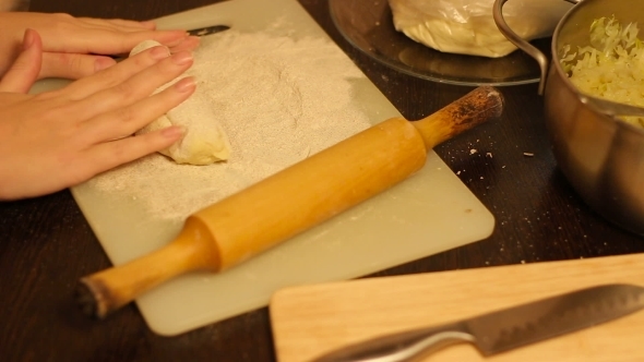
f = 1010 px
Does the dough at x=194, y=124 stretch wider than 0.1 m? No
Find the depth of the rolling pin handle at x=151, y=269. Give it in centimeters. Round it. 74 cm
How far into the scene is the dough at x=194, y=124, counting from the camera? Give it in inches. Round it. 34 in
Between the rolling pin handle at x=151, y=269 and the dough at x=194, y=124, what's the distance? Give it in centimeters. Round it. 17 cm
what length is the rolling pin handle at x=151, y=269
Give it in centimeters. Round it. 11 cm
